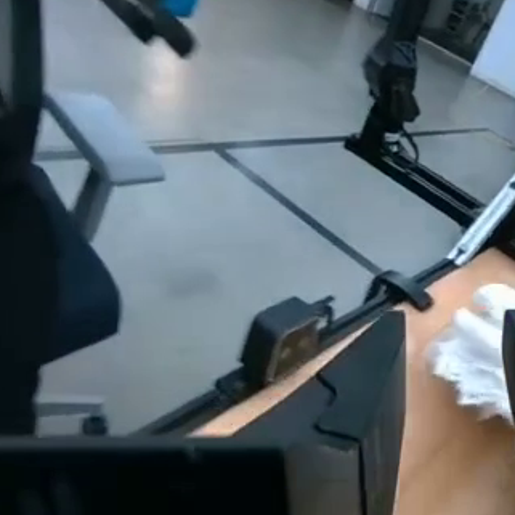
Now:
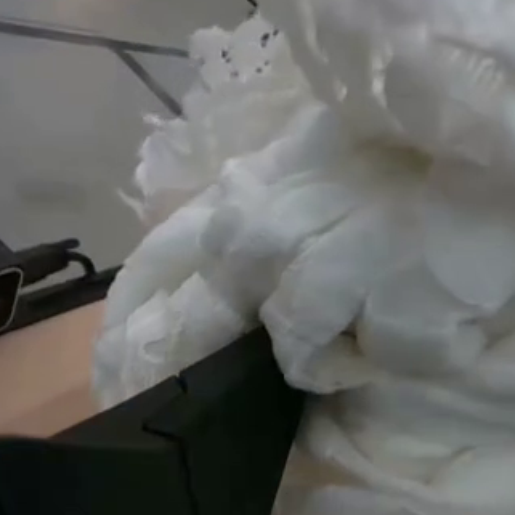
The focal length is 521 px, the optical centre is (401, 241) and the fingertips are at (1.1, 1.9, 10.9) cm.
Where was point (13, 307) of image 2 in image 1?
[315, 343]
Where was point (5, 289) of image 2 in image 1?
[311, 331]
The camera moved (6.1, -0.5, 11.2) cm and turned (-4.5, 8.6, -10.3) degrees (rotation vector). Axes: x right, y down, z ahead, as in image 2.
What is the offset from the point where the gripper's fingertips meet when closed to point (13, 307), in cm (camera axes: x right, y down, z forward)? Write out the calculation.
Match in image 1: (315, 343)
Lens distortion: small
Without the rotation = (315, 343) rotated by (4.5, -8.6, 10.3) degrees = (220, 280)
Shift in x = 220 - 13 = 207 px
Pixels from centre = 220 - 401 = -181 px
Depth = (focal length * move right - pixels from centre * move ahead) / shift = (521 * 6.1 - (-181) * 11.2) / 207 = (3178.1 - (-2027.2)) / 207 = 5205.3 / 207 = 25.1 cm
Right of the camera: about -18.9 cm
Down from the camera: about 3.2 cm
Offset = (right, down, depth) - fingertips = (-18.9, 3.2, 25.1) - (1.1, 1.9, 10.9) = (-20.0, 1.3, 14.2) cm
Is that point where the fingertips would close? no
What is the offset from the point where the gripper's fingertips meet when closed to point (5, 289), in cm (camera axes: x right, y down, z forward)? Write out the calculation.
Match in image 1: (311, 331)
Lens distortion: small
Without the rotation = (311, 331) rotated by (4.5, -8.6, 10.3) degrees = (218, 267)
Shift in x = 218 - 5 = 213 px
Pixels from centre = 218 - 401 = -183 px
Depth = (focal length * move right - pixels from centre * move ahead) / shift = (521 * 6.1 - (-183) * 11.2) / 213 = (3178.1 - (-2049.6)) / 213 = 5227.7 / 213 = 24.5 cm
Right of the camera: about -18.9 cm
Down from the camera: about 2.3 cm
Offset = (right, down, depth) - fingertips = (-18.9, 2.3, 24.5) - (1.1, 1.9, 10.9) = (-20.0, 0.4, 13.6) cm
Is that point where the fingertips would close? no
